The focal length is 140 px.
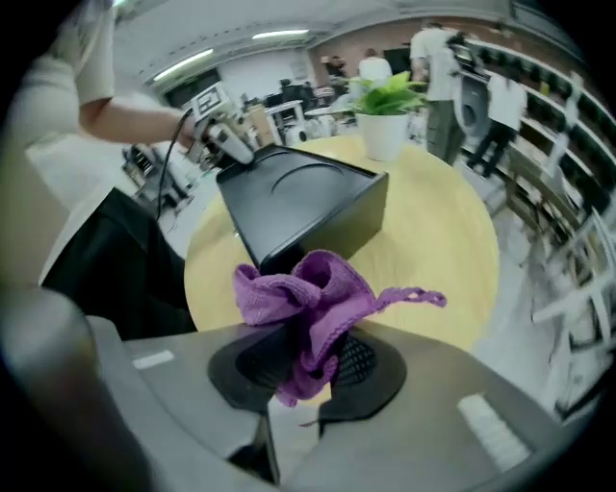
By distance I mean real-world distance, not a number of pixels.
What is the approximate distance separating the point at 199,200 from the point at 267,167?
2.67m

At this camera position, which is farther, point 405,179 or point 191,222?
point 191,222

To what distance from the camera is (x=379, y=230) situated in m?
0.18

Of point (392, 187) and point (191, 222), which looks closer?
point (392, 187)

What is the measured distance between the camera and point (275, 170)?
18.9 centimetres

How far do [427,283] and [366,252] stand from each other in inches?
3.18

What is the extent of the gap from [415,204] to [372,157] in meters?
0.16

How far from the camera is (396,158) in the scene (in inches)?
10.42

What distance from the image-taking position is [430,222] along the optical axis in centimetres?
16.9

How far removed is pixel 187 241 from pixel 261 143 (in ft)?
6.27

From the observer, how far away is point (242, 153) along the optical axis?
20.6cm

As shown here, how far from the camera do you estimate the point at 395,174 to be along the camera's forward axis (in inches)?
9.47

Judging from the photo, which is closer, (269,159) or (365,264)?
(365,264)

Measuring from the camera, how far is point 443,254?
0.468 ft

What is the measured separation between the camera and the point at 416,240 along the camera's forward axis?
0.16 m

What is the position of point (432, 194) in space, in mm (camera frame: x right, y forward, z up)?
(204, 193, 85)

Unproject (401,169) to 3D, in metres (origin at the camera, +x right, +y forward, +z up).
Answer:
(0.184, 0.246, 0.153)
